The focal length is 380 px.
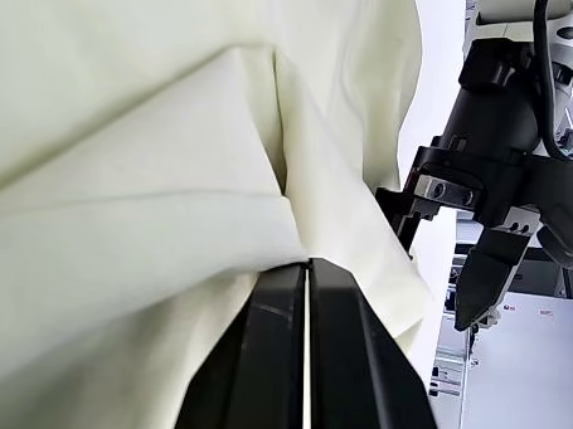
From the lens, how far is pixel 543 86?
170mm

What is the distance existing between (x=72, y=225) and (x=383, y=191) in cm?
14.4

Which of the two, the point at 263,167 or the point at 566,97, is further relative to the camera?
the point at 566,97

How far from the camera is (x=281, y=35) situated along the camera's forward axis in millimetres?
130

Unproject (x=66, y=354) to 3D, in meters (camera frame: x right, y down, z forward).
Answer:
(-0.047, 0.030, 0.083)

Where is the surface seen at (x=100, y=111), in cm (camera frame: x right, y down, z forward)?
(-4.1, -2.2, 8.9)

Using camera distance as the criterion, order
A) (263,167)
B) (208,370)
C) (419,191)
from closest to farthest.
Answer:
(208,370) < (263,167) < (419,191)

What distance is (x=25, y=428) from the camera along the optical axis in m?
0.080

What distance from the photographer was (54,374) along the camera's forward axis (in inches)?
3.25

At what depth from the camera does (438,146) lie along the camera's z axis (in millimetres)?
194

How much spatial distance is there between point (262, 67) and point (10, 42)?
0.061 m

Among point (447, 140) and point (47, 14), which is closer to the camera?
point (47, 14)

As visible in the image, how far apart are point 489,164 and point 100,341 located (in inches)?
6.64

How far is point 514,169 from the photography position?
0.553ft

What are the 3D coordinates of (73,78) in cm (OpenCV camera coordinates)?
(-4.5, -2.9, 8.7)

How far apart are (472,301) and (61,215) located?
228 millimetres

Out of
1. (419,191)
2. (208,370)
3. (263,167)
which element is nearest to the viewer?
(208,370)

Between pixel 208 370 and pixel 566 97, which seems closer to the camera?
pixel 208 370

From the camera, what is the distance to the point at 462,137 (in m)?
0.183

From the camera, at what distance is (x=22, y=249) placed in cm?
7.9

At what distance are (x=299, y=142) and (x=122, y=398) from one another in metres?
0.085

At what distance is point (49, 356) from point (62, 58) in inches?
2.46

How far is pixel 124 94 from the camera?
0.091m
